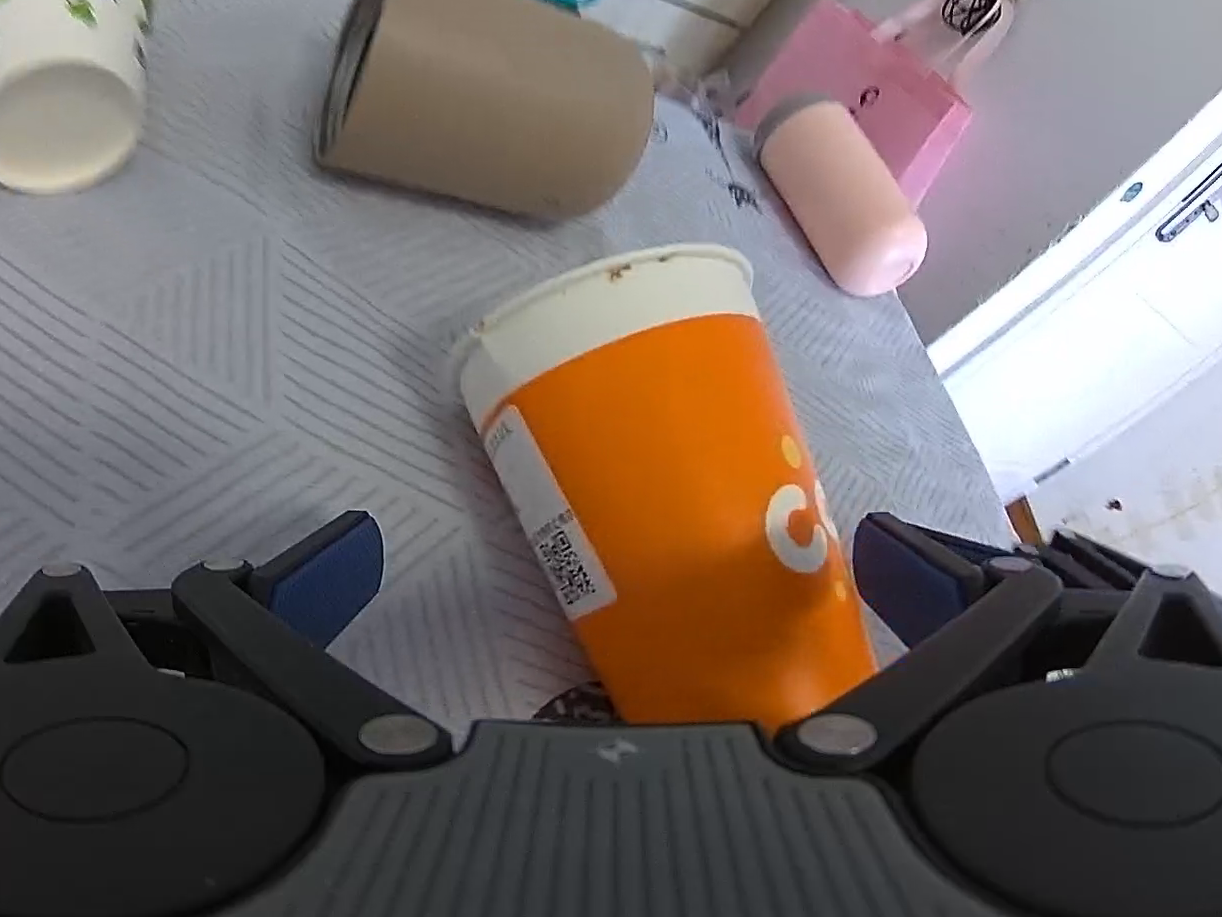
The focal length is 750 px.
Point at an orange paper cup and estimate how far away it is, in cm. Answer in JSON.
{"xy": [684, 508], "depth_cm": 15.0}
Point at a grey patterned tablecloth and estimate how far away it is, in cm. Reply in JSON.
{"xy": [102, 348], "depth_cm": 15.2}
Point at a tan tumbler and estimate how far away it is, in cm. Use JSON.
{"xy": [483, 96], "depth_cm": 21.0}
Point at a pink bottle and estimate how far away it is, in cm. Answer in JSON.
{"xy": [843, 207], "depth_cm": 37.4}
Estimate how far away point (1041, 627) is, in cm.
7.8
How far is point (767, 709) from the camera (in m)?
0.143
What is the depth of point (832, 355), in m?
0.346
